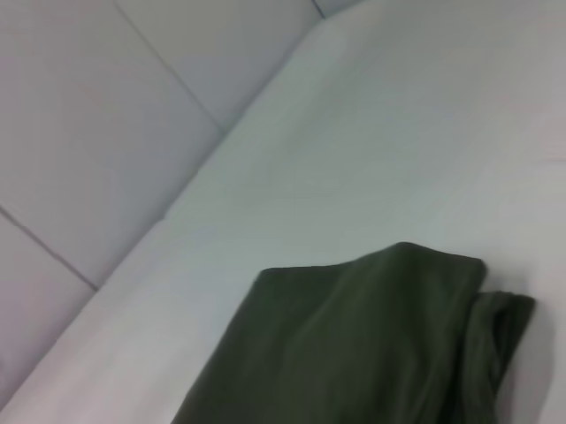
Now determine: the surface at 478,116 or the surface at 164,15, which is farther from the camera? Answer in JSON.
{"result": "surface at 164,15"}

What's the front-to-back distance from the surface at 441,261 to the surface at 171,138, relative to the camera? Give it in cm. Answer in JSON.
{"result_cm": 62.4}

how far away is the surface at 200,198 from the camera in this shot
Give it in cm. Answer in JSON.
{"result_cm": 90.1}

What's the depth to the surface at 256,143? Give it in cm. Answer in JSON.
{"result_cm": 91.4}

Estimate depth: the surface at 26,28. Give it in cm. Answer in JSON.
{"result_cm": 84.5}

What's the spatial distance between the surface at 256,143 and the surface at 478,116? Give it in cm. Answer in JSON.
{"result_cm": 45.0}

